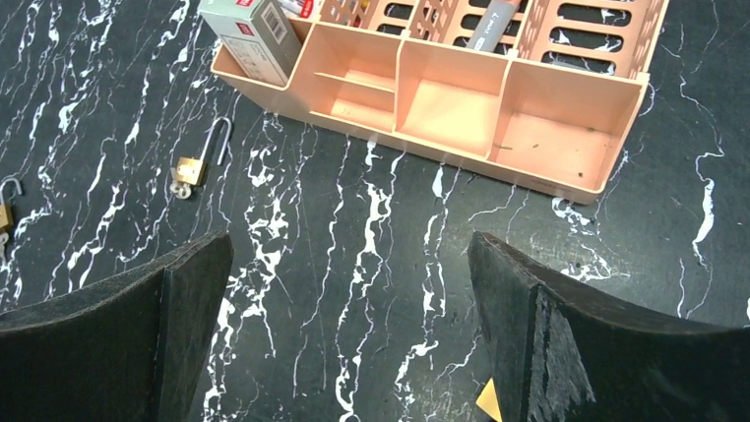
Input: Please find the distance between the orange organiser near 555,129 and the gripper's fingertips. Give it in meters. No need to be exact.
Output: 0.27 m
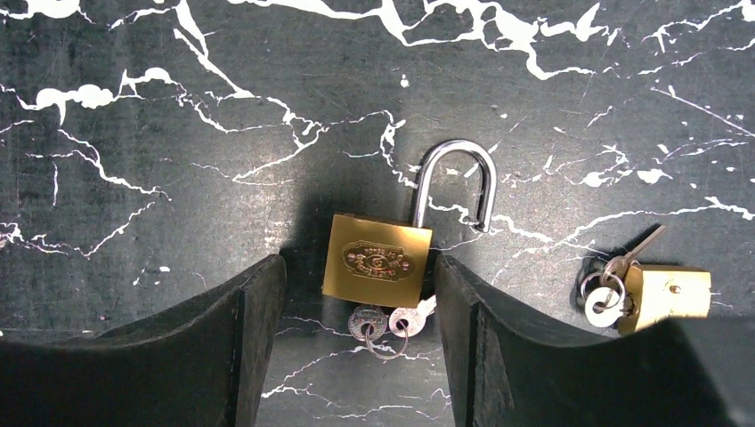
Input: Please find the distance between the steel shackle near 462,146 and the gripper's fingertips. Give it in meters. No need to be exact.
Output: 0.06 m
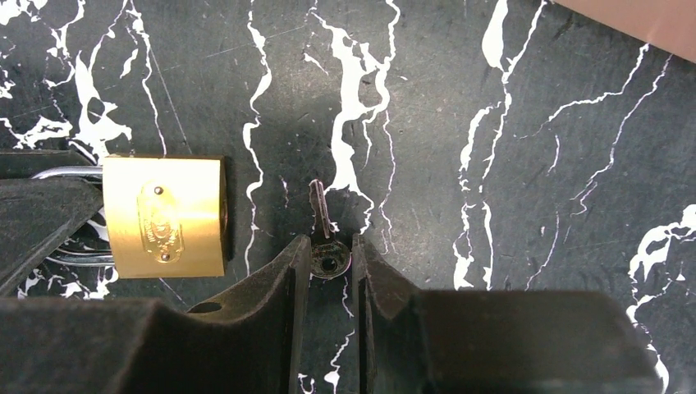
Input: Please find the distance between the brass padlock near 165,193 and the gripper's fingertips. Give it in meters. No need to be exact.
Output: 0.07 m
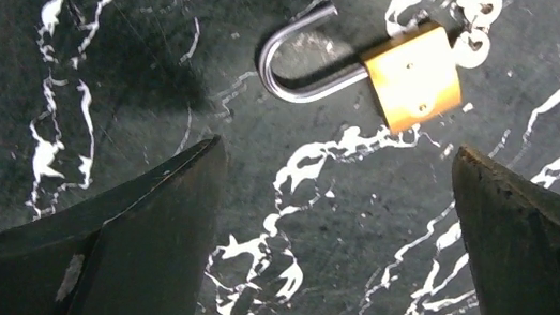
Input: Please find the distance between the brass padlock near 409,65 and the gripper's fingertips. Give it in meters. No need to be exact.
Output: 0.04 m
